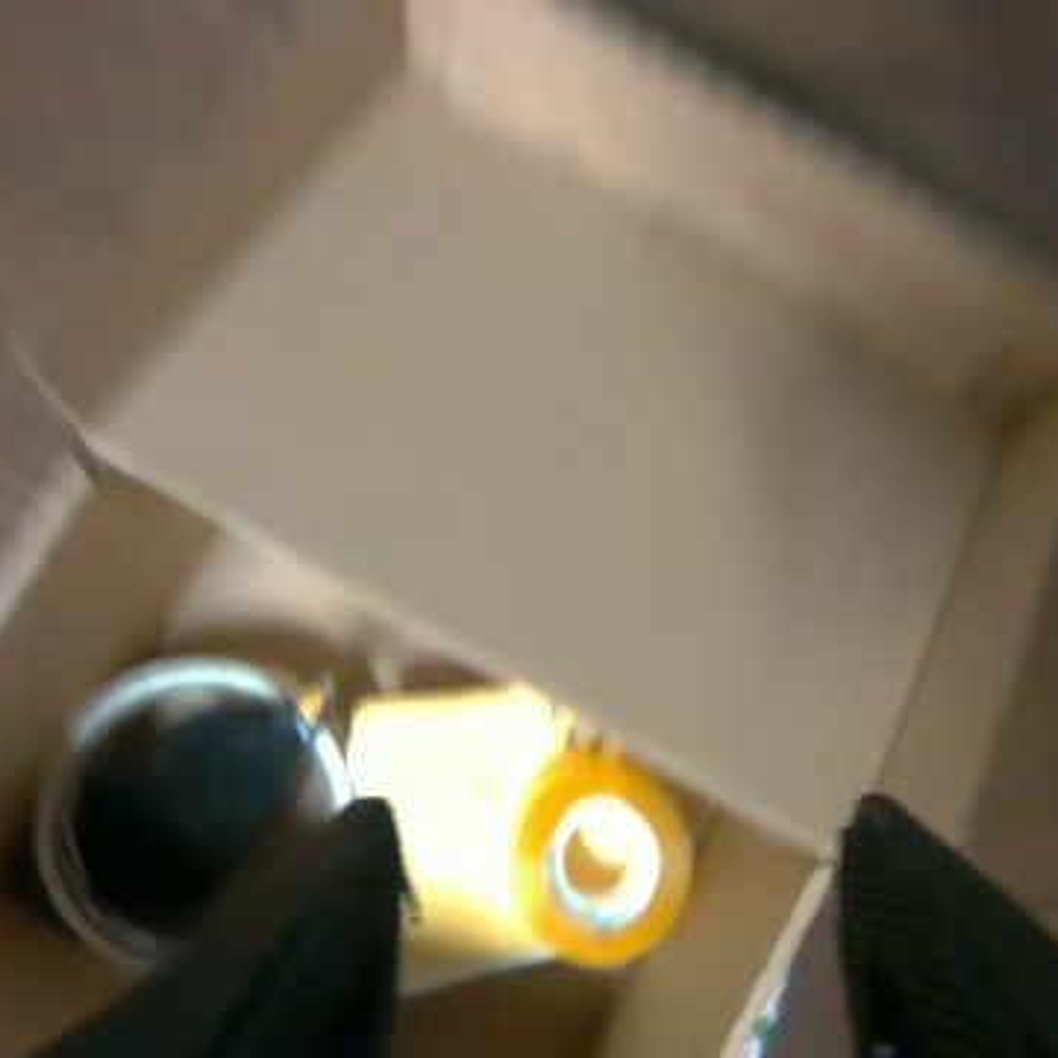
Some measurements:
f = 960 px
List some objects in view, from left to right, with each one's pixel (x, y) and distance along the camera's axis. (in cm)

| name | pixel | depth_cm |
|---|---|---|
| dark round cup | [180, 774] | 27.7 |
| yellow object | [603, 856] | 27.4 |

